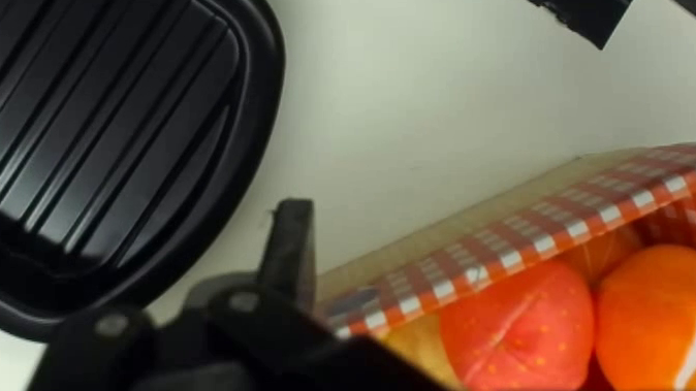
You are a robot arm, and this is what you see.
What's the distance to point (231, 131) from the camera position?
Answer: 28 cm
Compute the norm of the vector from point (46, 19) to the basket located at (510, 262).
Answer: 19 cm
Given point (431, 88) and the basket located at (510, 262), return the one farther from the camera.
Answer: point (431, 88)
Quick one: depth of point (498, 109)?
Answer: 31 cm
Please tell me the depth of point (46, 19) as seen from the camera.
Answer: 28 cm
So how far is point (327, 93) from point (431, 88)?
Answer: 4 cm
